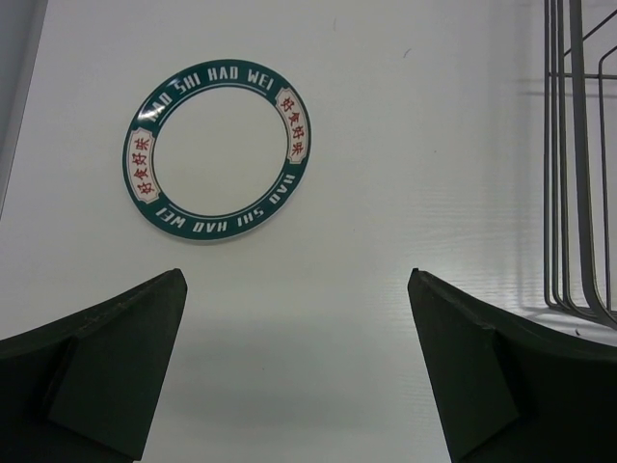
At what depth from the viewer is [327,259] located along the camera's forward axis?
1.065ft

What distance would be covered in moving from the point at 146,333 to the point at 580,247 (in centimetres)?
31.5

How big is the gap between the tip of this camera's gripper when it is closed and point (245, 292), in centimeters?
18.8

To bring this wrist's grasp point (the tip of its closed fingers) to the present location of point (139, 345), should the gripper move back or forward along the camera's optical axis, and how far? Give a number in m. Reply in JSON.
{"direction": "back", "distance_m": 0.038}

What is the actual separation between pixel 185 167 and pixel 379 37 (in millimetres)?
228

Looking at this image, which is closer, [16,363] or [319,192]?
[16,363]

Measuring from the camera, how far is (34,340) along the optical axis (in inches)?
3.17

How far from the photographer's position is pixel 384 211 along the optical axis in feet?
1.075

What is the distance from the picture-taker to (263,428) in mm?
299

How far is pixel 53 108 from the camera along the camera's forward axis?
40.3 centimetres

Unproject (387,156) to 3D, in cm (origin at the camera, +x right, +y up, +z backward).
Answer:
(6.7, 6.7, -33.9)

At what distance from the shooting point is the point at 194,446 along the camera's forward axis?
0.303m

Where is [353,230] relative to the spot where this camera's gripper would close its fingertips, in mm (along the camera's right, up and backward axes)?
(42, 20, -178)

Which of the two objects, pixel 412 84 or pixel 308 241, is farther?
pixel 412 84

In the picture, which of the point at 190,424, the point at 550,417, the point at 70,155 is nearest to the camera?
the point at 550,417

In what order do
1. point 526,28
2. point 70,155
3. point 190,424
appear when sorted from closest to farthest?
point 190,424 < point 526,28 < point 70,155

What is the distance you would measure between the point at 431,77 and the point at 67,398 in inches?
14.37

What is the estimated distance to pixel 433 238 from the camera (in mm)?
317

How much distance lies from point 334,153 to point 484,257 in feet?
0.514

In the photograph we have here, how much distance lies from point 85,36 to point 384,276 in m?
0.420

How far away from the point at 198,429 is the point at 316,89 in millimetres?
320

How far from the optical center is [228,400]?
30.8cm

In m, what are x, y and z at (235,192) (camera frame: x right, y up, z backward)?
(-0.070, 0.036, -0.348)

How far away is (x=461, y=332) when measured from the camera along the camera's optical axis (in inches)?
3.94

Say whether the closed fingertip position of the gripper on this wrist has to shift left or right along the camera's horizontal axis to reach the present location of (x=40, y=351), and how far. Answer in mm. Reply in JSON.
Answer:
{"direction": "left", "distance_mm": 46}

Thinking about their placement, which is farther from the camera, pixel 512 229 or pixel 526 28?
pixel 526 28

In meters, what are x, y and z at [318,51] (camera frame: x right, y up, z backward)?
(0.006, 0.179, -0.374)
